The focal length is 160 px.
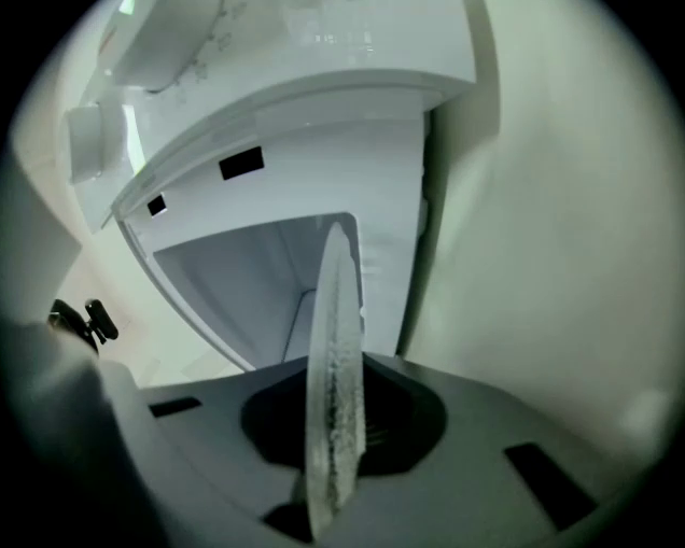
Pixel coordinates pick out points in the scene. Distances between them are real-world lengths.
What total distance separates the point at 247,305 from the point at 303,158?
0.769 ft

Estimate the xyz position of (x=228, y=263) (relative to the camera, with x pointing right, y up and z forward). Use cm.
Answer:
(-15.4, 1.4, 19.5)

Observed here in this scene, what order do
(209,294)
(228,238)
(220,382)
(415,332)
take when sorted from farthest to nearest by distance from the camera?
(228,238) > (209,294) > (415,332) > (220,382)

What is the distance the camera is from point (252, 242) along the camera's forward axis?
0.250 metres

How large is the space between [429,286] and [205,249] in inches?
8.93

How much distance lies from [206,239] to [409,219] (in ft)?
0.684

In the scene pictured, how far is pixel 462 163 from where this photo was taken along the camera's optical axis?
0.053m

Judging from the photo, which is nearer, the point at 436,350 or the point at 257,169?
the point at 257,169

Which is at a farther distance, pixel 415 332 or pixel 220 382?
pixel 415 332

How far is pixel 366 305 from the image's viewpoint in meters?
0.113

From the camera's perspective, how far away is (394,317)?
0.120 meters

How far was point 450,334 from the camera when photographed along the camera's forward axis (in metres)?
0.081

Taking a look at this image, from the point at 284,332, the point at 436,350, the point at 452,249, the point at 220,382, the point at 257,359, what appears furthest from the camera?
the point at 284,332

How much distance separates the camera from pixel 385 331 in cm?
13.4

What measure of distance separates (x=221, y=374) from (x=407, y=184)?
0.988 metres

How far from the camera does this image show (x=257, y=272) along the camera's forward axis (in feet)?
0.865

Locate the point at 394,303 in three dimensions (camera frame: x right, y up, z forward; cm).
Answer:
(3.7, -2.0, 11.0)

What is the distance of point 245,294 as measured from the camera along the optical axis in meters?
0.226

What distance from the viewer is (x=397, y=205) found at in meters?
0.068

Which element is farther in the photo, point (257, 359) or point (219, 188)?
point (257, 359)

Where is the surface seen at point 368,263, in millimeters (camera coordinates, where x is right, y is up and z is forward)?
(15, 6, 91)

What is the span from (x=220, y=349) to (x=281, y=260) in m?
0.222

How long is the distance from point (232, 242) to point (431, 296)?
24.5 cm
